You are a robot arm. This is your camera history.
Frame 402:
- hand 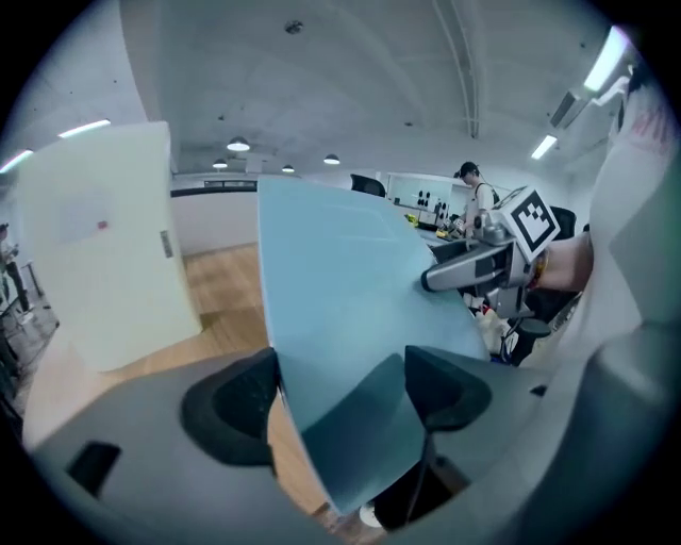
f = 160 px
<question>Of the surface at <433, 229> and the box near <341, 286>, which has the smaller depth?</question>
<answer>the box near <341, 286></answer>
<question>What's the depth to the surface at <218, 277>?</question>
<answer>~39.1 centimeters</answer>
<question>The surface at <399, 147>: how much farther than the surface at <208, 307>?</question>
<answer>~358.2 centimeters</answer>
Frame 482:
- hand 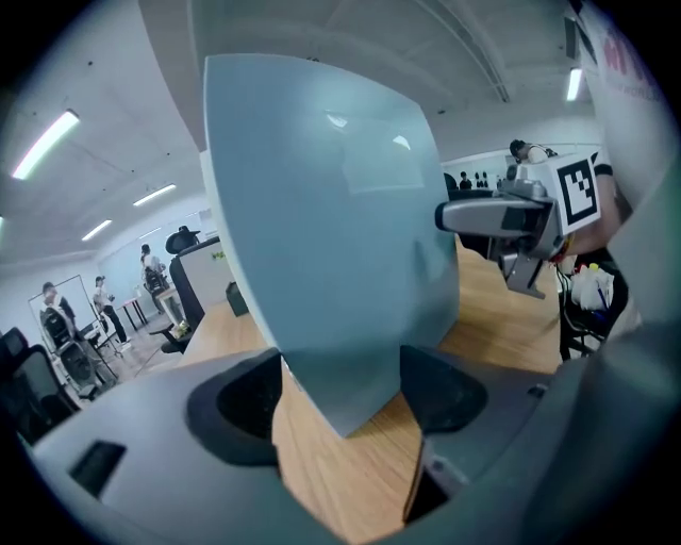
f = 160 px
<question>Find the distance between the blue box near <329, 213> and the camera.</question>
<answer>~7.7 centimeters</answer>
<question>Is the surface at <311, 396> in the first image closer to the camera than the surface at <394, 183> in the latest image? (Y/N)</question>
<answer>Y</answer>
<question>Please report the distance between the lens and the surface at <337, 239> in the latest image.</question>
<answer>~8.0 centimeters</answer>
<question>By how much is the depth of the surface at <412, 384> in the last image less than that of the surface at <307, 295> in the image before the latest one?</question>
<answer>2.7 centimeters</answer>
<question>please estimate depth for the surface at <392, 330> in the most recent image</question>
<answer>~10.4 centimeters</answer>
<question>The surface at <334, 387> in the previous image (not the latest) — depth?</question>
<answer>~7.3 centimeters</answer>
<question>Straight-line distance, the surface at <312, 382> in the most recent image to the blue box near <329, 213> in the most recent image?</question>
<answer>~9.4 centimeters</answer>
